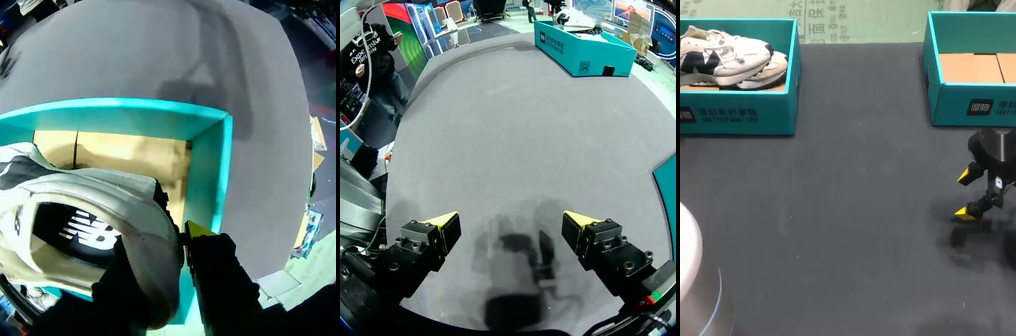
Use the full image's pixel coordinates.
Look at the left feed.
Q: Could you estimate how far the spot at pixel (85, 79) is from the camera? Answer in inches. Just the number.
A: 9.4
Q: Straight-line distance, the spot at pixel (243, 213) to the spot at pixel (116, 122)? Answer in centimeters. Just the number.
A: 27.7
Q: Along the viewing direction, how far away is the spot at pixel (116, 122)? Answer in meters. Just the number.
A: 0.161
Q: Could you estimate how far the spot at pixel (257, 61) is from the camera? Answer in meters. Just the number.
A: 0.245
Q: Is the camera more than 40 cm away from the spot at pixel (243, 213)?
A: No
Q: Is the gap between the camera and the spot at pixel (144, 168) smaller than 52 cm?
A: Yes
